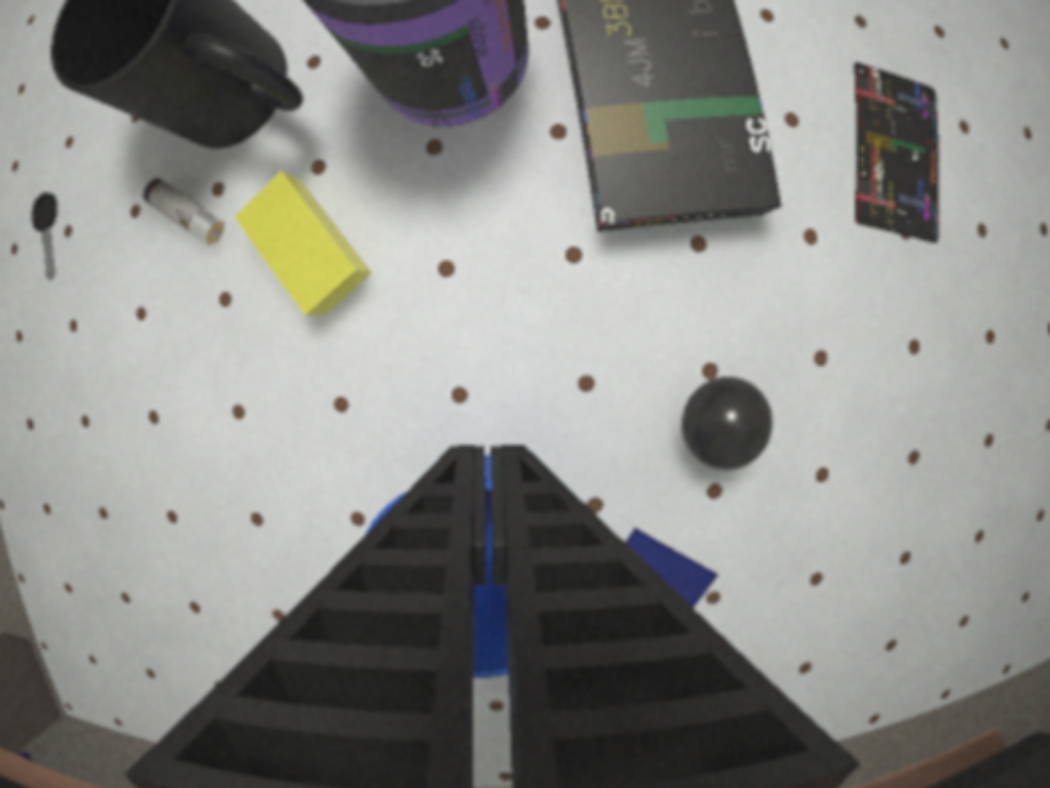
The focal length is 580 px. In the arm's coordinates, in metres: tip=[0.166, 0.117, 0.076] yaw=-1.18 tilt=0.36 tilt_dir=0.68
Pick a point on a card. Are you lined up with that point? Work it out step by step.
Card: pixel (896, 153)
Going straight down, the gripper lands at: (518, 386)
Offset right in the picture ≈ 0.191 m
Offset up in the picture ≈ 0.111 m
Picture right, in the arm's axes = (cos(yaw), sin(yaw)) = (cos(-1.18), sin(-1.18)) = (0.381, -0.925)
Picture up, in the arm's axes = (-sin(yaw), cos(yaw)) = (0.925, 0.381)
Move = offset right × picture right + offset up × picture up = 0.191 × (0.381, -0.925) + 0.111 × (0.925, 0.381) = (0.175, -0.134) m
Target = tip + move = (0.166, 0.117) + (0.175, -0.134) = (0.341, -0.017) m
Distance to move = √(0.175² + (-0.134)²) = 0.220 m
Lined up (within 0.02 m)? 0.220 ≥ 0.02, so no
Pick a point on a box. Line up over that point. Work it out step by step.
Box: pixel (654, 51)
Going straight down, the gripper lands at: (518, 386)
Offset right in the picture ≈ 0.061 m
Offset up in the picture ≈ 0.141 m
Picture right, in the arm's axes = (cos(yaw), sin(yaw)) = (cos(-1.18), sin(-1.18)) = (0.381, -0.925)
Picture up, in the arm's axes = (-sin(yaw), cos(yaw)) = (0.925, 0.381)
Move = offset right × picture right + offset up × picture up = 0.061 × (0.381, -0.925) + 0.141 × (0.925, 0.381) = (0.154, -0.003) m
Target = tip + move = (0.166, 0.117) + (0.154, -0.003) = (0.320, 0.114) m
Distance to move = √(0.154² + (-0.003)²) = 0.154 m
Lined up before moving (within 0.02 m)? 0.154 ≥ 0.02, so no
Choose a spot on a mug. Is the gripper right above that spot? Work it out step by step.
Mug: pixel (169, 67)
Going straight down, the gripper lands at: (518, 386)
Offset right in the picture ≈ -0.122 m
Offset up in the picture ≈ 0.128 m
Picture right, in the arm's axes = (cos(yaw), sin(yaw)) = (cos(-1.18), sin(-1.18)) = (0.381, -0.925)
Picture up, in the arm's axes = (-sin(yaw), cos(yaw)) = (0.925, 0.381)
Move = offset right × picture right + offset up × picture up = -0.122 × (0.381, -0.925) + 0.128 × (0.925, 0.381) = (0.072, 0.162) m
Target = tip + move = (0.166, 0.117) + (0.072, 0.162) = (0.238, 0.279) m
Distance to move = √(0.072² + 0.162²) = 0.177 m
Lined up (within 0.02 m)? 0.177 ≥ 0.02, so no
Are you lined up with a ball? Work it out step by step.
Ball: pixel (727, 422)
Going straight down, the gripper lands at: (518, 386)
Offset right in the picture ≈ 0.082 m
Offset up in the picture ≈ -0.010 m
Picture right, in the arm's axes = (cos(yaw), sin(yaw)) = (cos(-1.18), sin(-1.18)) = (0.381, -0.925)
Picture up, in the arm's axes = (-sin(yaw), cos(yaw)) = (0.925, 0.381)
Move = offset right × picture right + offset up × picture up = 0.082 × (0.381, -0.925) + (-0.010) × (0.925, 0.381) = (0.022, -0.080) m
Target = tip + move = (0.166, 0.117) + (0.022, -0.080) = (0.188, 0.037) m
Distance to move = √(0.022² + (-0.080)²) = 0.083 m
Lined up (within 0.02 m)? 0.083 ≥ 0.02, so no
